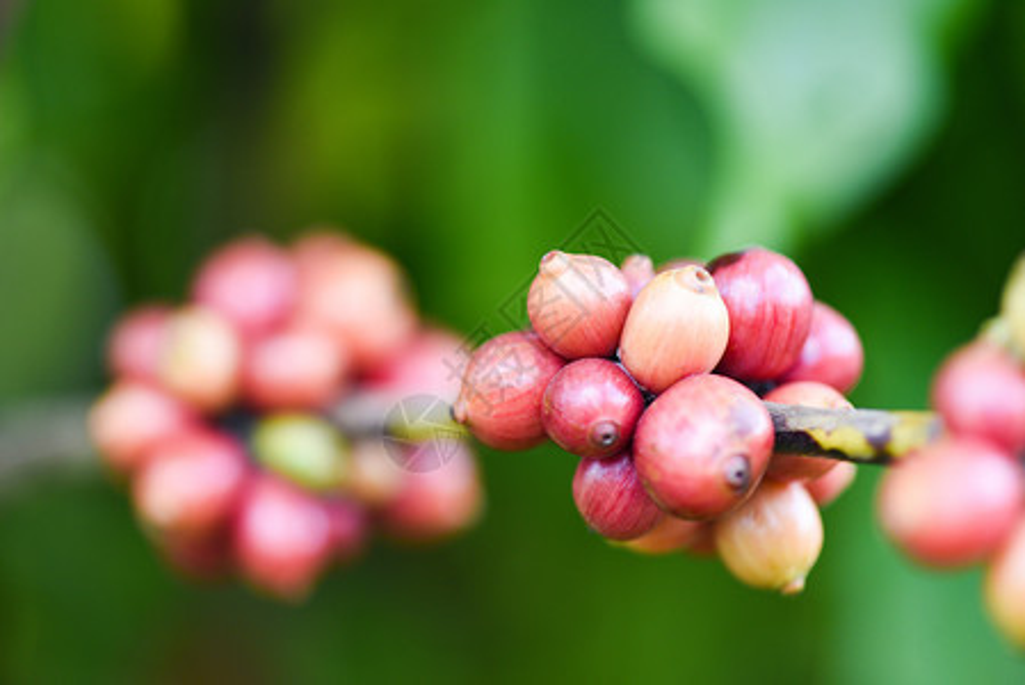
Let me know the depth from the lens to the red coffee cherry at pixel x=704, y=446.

15.7 centimeters

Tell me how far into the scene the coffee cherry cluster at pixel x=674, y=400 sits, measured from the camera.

16.2 centimeters

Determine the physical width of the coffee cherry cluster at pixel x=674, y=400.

3.6 centimeters

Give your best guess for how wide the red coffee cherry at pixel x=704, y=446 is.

1.3 centimeters

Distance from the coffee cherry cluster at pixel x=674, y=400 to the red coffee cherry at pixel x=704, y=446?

0.6 centimeters

